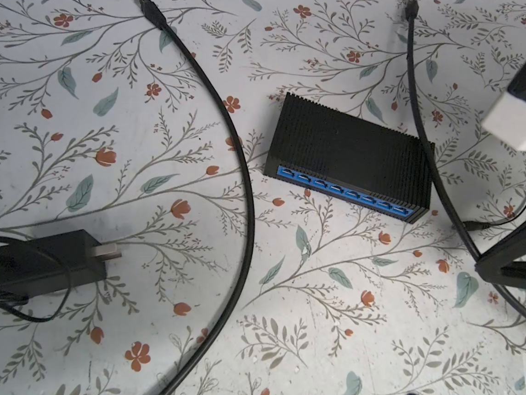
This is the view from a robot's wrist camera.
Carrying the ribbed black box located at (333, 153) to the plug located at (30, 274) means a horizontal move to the left in the frame.
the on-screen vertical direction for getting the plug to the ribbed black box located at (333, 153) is up
